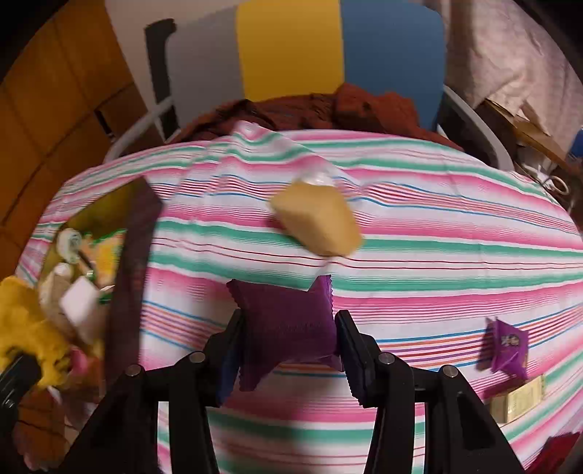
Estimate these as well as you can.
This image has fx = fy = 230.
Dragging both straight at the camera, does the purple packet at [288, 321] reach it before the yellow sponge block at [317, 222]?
yes
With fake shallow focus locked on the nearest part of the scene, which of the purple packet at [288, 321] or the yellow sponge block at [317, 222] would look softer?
the yellow sponge block
